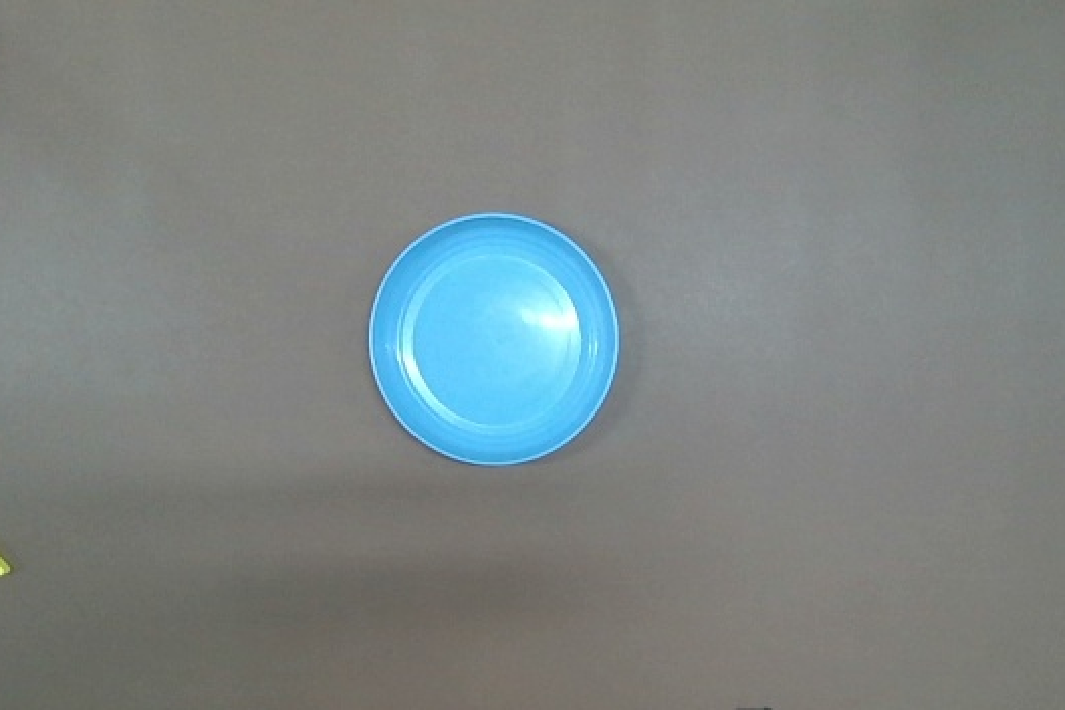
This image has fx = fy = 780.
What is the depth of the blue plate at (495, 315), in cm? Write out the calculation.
Real span: about 19.7 cm
Opposite edges: (494, 214), (494, 464)
Span in pixels = 464 - 214 = 250 px
Distance from the camera = focal length * real span / span in pixels = 780 * 19.7 / 250 = 61.5 cm
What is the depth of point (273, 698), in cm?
67.6
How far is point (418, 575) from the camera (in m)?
0.662
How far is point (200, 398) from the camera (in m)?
0.653
